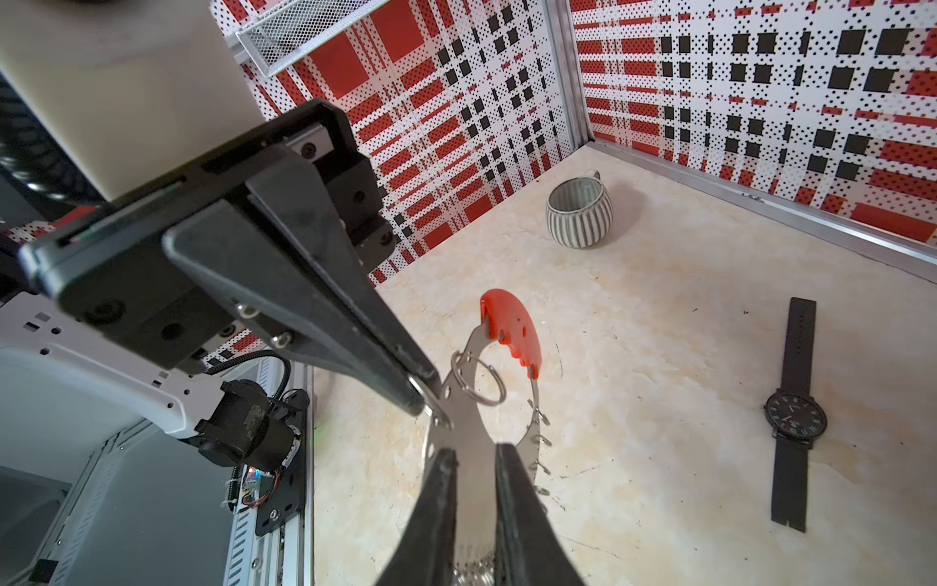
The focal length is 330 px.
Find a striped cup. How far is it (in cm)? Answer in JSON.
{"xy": [580, 213], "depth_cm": 48.1}
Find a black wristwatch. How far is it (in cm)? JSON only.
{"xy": [794, 421], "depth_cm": 29.2}
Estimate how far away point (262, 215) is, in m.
0.100
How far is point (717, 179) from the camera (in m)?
0.543
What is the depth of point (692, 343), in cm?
37.7
